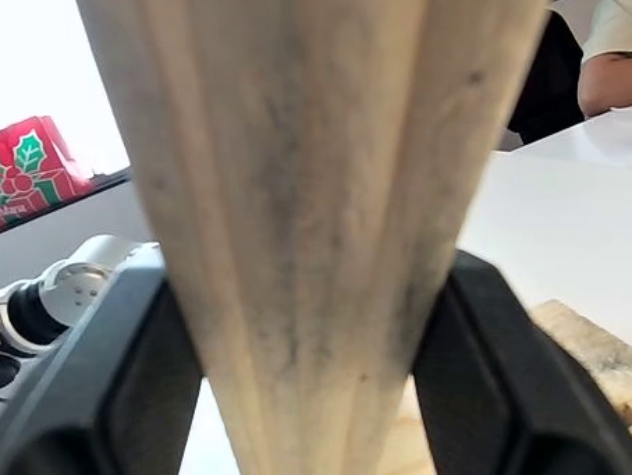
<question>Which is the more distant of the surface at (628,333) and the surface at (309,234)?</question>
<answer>the surface at (628,333)</answer>
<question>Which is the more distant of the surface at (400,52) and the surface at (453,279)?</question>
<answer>the surface at (453,279)</answer>
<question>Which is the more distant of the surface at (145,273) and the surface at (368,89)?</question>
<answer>the surface at (145,273)</answer>
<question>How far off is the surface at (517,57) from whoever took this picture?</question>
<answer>5.1 centimetres</answer>
